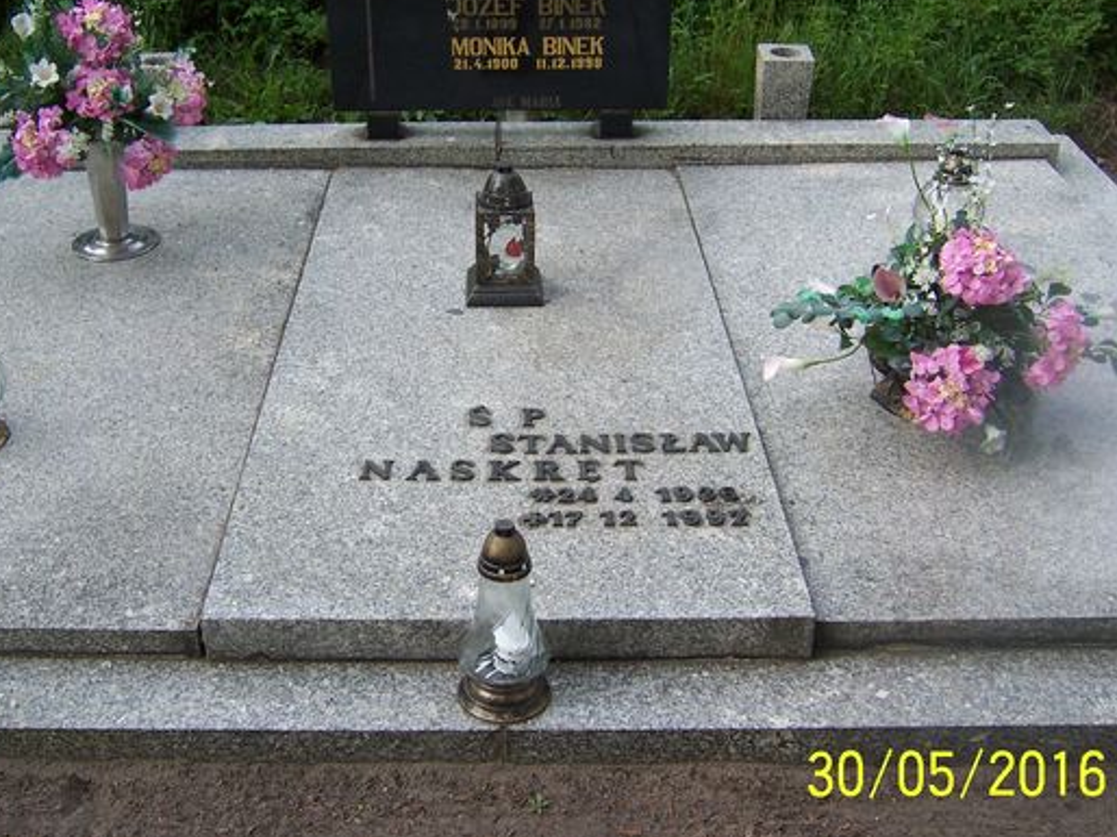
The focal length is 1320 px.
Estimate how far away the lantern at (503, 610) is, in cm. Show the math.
Edges: (504, 519), (503, 726)
Physical size ~ 26.1 cm
Apparent size = sqrt((504 - 503)**2 + (726 - 519)**2) = 207 px
Distance from the camera = focal length * physical size / apparent size = 1320 * 26.1 / 207 = 166.4 cm
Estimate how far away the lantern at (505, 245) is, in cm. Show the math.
Edges: (505, 165), (505, 307)
Physical size ~ 26.8 cm
Apparent size = 307 - 165 = 142 px
Distance from the camera = focal length * physical size / apparent size = 1320 * 26.8 / 142 = 249.1 cm
